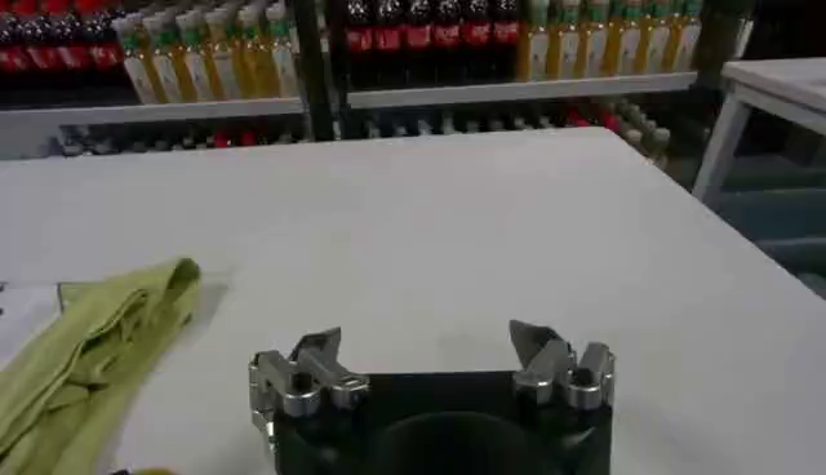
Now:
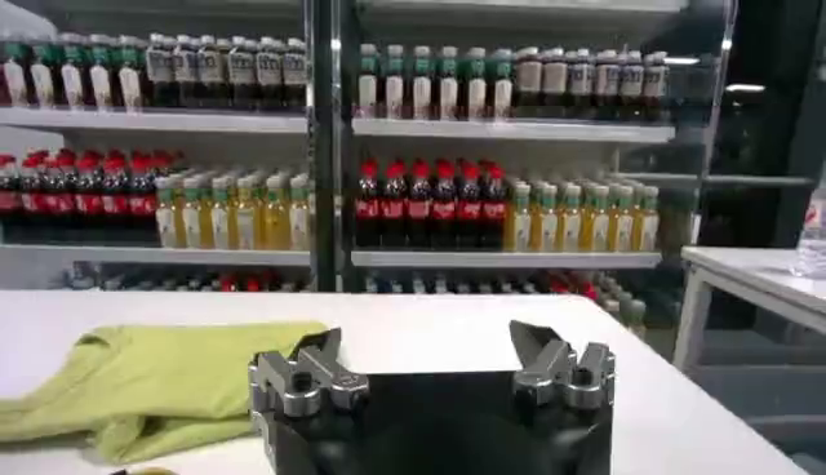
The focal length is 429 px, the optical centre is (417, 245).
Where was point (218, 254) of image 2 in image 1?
[203, 108]
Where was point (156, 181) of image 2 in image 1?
[114, 24]
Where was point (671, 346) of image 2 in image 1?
[693, 175]
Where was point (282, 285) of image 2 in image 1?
[279, 136]
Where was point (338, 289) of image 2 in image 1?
[337, 137]
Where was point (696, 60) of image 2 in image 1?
out of view
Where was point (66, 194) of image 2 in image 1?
[16, 47]
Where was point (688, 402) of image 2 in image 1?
[713, 241]
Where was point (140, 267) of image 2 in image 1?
[126, 127]
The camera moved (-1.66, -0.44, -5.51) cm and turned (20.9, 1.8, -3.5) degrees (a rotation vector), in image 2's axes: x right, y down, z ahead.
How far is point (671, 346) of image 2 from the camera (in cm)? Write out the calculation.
Same point in image 1: (693, 175)
Lens distortion: small
With the camera's turn undone = (693, 175) rotated by (-20.9, -1.8, 3.5) degrees = (677, 350)
Disparity in x = 677 - 671 = 6 px, too small to triangulate
Depth by eye ≈ 120.1 cm
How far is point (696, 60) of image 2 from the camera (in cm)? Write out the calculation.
Same point in image 1: out of view, so can't triangulate
Depth by eye ≈ 115.7 cm
